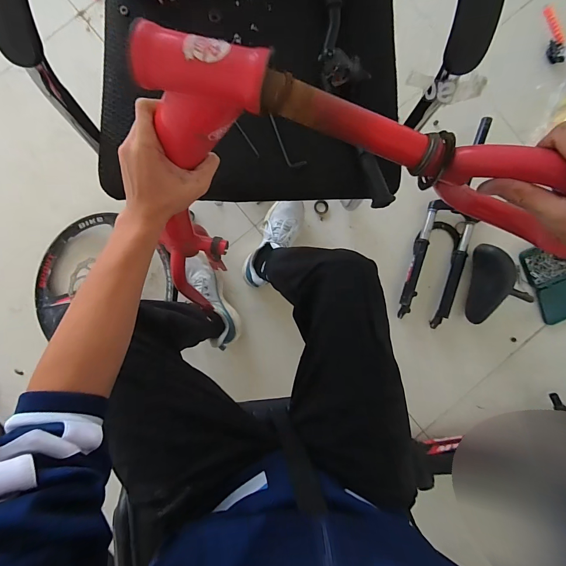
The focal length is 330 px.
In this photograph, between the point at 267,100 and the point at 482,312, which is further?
the point at 482,312

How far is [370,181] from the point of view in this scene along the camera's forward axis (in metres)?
0.490

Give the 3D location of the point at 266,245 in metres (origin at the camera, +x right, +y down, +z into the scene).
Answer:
(-0.044, -0.101, 0.856)

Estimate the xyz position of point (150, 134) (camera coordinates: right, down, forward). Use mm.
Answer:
(-129, -146, 308)

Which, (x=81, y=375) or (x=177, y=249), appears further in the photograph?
(x=177, y=249)

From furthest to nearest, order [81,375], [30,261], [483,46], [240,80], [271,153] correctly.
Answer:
[30,261], [271,153], [483,46], [81,375], [240,80]

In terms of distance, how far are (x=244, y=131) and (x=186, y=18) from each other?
8.00 inches

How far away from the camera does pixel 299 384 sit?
0.524m

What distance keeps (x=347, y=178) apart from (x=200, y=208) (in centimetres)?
55.9

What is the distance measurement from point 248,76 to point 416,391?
3.377 ft

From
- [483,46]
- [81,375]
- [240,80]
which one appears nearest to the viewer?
[240,80]

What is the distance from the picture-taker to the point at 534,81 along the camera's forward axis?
103.3cm

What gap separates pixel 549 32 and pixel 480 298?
836 millimetres

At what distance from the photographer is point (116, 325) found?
13.23 inches

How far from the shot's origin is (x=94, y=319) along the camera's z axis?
31.3cm

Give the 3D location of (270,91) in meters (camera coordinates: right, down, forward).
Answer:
(-0.010, -0.148, 0.244)

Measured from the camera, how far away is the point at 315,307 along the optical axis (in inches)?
19.72

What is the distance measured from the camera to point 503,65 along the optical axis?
110.5 cm

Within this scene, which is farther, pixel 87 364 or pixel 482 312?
pixel 482 312

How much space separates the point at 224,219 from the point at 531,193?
81.3 centimetres

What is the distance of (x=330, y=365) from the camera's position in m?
0.486

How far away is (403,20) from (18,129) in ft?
3.701

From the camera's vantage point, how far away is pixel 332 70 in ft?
1.435
